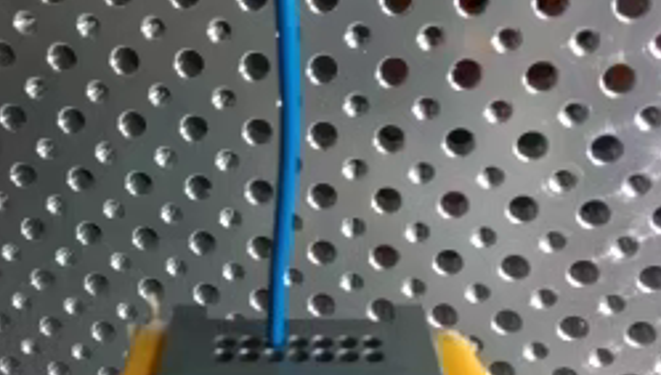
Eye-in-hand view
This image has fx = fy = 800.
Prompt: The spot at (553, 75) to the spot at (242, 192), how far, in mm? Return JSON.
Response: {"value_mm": 99}

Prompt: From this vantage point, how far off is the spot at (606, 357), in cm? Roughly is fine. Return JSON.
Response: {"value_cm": 26}

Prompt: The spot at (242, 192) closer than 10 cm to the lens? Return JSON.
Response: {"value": false}

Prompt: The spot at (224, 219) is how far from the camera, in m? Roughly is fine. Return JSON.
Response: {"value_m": 0.26}

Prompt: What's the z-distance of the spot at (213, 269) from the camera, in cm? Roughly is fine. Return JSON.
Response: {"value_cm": 27}

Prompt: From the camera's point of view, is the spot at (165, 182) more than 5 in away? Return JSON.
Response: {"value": true}

